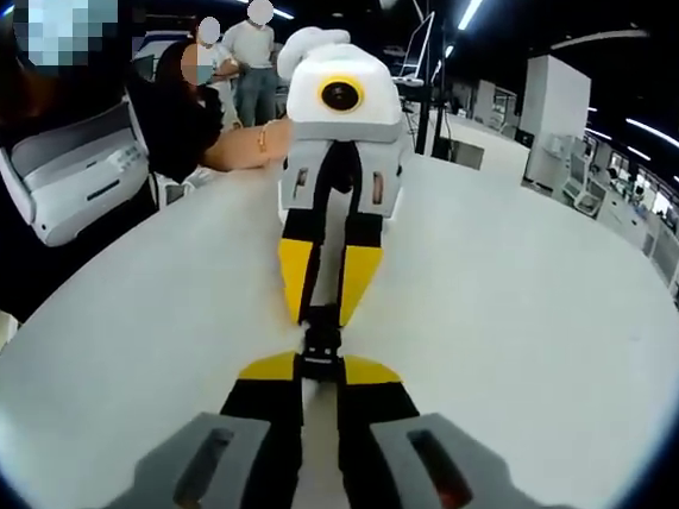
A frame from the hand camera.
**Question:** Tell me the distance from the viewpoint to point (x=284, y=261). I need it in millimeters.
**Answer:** 153 millimeters from the camera.

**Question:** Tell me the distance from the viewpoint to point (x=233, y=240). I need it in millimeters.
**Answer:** 221 millimeters from the camera.

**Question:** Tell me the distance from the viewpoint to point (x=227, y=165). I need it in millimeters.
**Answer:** 367 millimeters from the camera.

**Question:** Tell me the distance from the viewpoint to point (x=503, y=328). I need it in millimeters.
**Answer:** 160 millimeters from the camera.

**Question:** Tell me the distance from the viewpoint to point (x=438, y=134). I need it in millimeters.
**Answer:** 1382 millimeters from the camera.

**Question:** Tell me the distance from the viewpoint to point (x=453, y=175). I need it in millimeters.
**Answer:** 442 millimeters from the camera.

